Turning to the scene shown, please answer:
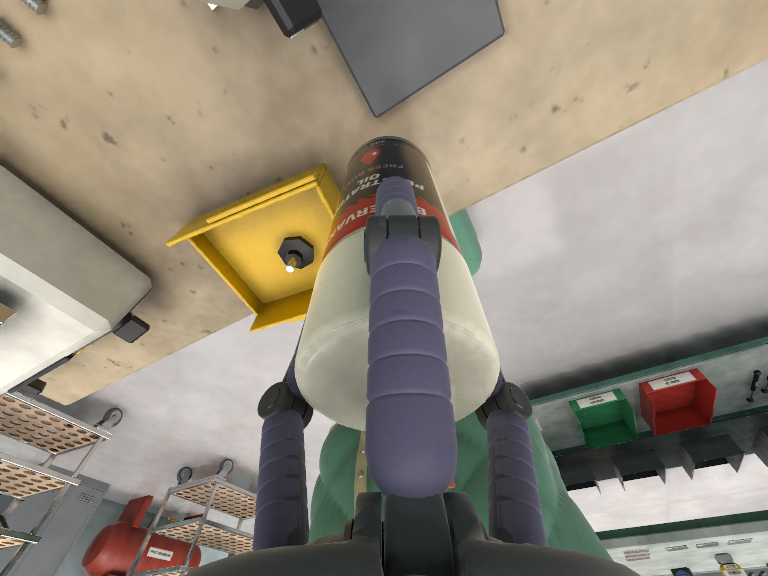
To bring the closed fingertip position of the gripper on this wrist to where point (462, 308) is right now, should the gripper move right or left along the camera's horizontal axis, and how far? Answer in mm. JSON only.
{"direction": "right", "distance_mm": 17}

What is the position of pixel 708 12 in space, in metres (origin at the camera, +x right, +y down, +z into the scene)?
(0.235, -0.200, 0.222)

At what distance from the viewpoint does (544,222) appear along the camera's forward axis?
1.26 metres

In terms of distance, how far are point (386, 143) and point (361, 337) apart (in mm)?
159

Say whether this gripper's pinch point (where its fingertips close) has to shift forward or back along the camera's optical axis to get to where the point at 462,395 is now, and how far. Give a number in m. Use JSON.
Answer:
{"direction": "back", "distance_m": 0.035}

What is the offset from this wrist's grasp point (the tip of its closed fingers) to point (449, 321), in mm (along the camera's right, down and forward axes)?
(13, 7, -53)

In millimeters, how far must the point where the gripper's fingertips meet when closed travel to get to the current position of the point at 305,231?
225

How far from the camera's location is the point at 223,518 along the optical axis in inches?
146.35

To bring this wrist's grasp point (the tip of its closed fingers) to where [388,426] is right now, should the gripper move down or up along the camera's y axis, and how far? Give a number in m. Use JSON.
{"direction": "down", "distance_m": 0.018}

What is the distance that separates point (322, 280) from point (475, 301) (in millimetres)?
50

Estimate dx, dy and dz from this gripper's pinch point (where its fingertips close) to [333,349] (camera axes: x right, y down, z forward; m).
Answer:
(-0.018, 0.015, -0.049)

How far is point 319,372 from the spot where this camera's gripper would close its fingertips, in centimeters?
5.3

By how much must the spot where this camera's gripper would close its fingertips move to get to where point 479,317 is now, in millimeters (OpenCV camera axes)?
(23, 7, -43)

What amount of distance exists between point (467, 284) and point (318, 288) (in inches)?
1.92

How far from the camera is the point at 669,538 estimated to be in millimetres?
1165

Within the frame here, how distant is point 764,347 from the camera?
143.2 centimetres

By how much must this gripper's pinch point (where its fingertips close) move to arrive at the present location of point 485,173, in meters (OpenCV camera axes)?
(0.093, -0.112, 0.163)

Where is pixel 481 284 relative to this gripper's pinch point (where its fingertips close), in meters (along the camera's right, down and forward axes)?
(0.461, -0.018, 1.327)

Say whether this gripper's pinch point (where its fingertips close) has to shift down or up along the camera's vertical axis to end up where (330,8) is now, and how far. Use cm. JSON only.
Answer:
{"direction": "up", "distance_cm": 19.5}

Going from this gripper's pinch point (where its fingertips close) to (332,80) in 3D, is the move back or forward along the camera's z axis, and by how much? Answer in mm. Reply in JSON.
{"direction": "forward", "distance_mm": 116}
